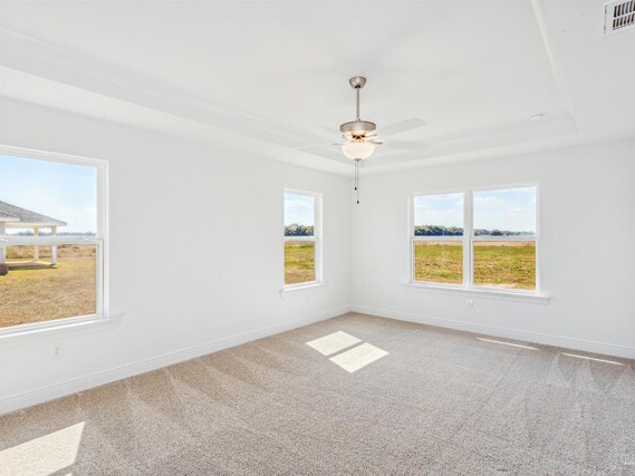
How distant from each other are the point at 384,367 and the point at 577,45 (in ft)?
10.2

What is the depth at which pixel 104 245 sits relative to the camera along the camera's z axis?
3.38 metres

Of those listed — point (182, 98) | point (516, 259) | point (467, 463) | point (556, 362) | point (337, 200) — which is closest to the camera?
point (467, 463)

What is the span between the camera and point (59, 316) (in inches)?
124

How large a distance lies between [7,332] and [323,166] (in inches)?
158

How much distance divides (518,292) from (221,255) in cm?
386

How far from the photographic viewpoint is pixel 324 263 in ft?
19.1

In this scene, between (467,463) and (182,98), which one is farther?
(182,98)

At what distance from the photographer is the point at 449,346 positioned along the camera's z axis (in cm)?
446

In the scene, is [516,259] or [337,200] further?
[337,200]

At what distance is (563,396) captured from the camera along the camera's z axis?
3105mm

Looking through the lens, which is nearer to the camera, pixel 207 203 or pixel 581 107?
pixel 581 107

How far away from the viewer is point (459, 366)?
381cm

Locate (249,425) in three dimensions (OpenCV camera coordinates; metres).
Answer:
(-0.50, 1.38, 2.64)

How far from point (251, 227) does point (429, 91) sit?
2.68 m

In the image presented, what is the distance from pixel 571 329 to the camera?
14.2ft

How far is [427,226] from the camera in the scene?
5.58 m

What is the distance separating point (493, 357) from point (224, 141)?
3872 millimetres

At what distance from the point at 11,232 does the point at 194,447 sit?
7.39 ft

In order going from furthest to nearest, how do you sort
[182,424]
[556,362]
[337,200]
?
[337,200], [556,362], [182,424]

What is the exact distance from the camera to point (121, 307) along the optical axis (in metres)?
3.44

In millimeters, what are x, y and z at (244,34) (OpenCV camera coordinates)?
(-444, -1248, 2195)

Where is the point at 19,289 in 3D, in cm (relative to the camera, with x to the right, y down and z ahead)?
(-245, 42, 294)
